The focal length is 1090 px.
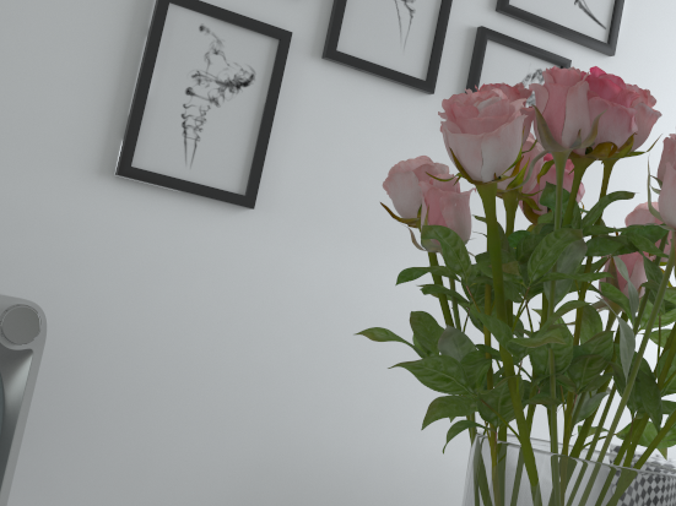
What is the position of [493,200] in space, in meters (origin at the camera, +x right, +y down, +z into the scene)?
(0.10, -0.03, 0.68)

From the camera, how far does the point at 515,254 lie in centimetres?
80

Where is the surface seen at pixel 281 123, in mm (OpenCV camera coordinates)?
(-95, -220, 1833)

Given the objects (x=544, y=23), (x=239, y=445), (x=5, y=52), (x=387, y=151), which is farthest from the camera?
(x=544, y=23)

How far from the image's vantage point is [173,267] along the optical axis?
175 cm

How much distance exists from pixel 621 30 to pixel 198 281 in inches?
40.3

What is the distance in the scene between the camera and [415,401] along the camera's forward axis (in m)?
1.96

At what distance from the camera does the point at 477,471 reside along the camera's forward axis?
0.81 metres

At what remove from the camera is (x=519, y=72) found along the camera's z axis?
204cm

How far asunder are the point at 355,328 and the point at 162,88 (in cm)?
53

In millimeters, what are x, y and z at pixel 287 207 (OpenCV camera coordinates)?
(-84, -77, 1841)

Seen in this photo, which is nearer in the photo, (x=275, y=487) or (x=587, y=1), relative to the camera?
(x=275, y=487)

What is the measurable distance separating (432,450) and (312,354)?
0.30 metres

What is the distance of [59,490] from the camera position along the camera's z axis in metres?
1.68

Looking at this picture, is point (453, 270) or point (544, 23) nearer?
point (453, 270)

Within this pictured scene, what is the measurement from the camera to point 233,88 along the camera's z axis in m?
1.78

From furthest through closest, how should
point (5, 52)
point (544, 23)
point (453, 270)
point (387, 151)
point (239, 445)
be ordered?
point (544, 23), point (387, 151), point (239, 445), point (5, 52), point (453, 270)

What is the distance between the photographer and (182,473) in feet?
5.79

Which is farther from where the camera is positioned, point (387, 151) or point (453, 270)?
point (387, 151)

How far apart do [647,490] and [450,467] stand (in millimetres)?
1260

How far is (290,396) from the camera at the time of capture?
1.85 meters

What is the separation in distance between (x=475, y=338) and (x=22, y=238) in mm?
832

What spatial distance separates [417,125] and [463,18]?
0.74 ft
